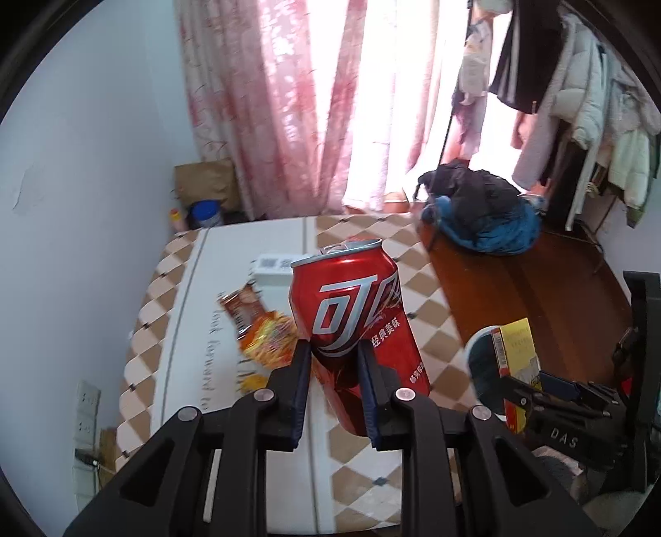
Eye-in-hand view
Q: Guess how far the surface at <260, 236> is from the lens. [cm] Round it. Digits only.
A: 48
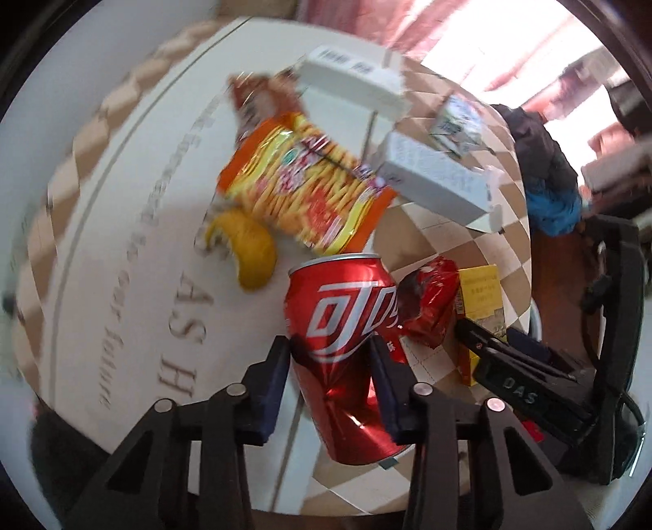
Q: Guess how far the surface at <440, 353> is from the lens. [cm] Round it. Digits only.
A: 18
